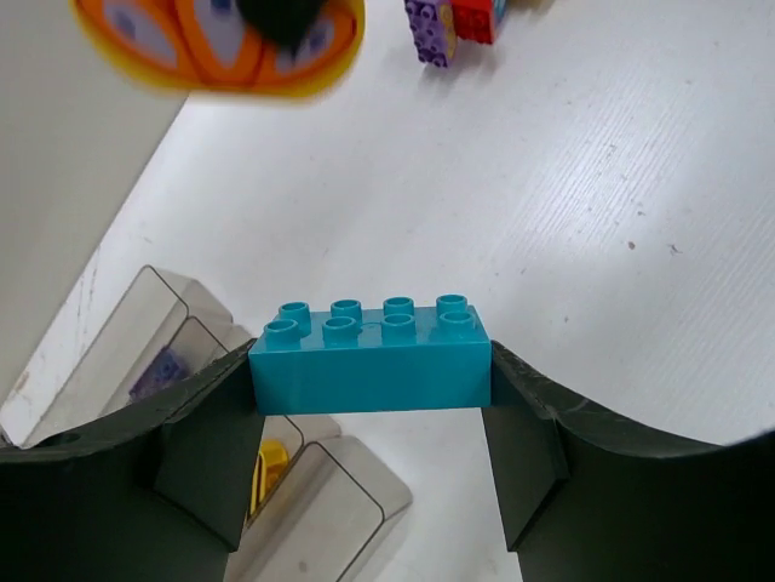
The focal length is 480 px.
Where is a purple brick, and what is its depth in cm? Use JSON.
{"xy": [431, 24], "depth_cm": 37.1}
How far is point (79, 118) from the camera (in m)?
0.471
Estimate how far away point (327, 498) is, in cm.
39.4
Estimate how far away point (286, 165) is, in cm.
47.1
